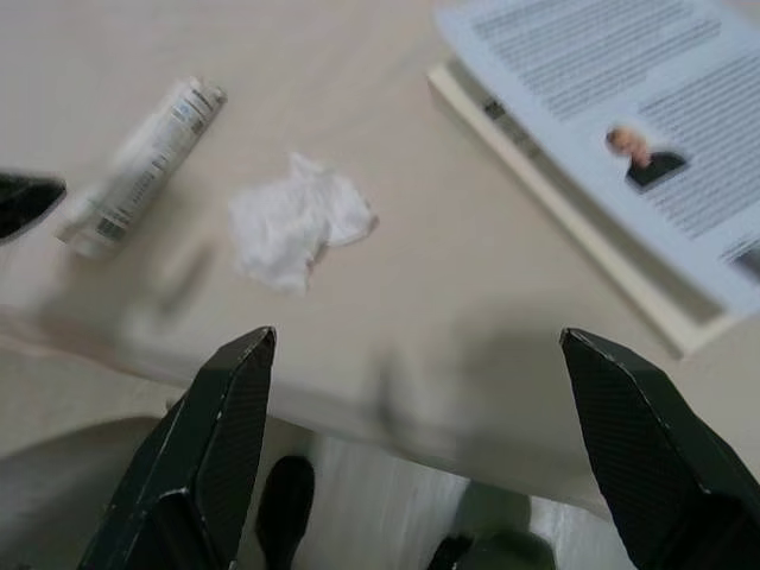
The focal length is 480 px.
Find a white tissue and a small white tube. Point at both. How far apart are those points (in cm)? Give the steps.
White tissue: at (286, 219), depth ≈ 27.6 cm
Small white tube: at (101, 214), depth ≈ 29.1 cm
Offset in the image plane ≈ 11.7 cm
Depth offset = 29.1 - 27.6 = 1.5 cm
Straight-line distance = sqrt(offset in the image plane^2 + depth offset^2) = sqrt(11.7^2 + 1.5^2) = 11.8 cm
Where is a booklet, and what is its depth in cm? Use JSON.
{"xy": [637, 94], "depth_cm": 24.4}
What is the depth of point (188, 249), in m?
0.30
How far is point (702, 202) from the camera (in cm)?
21.4
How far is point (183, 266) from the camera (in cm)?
29.3
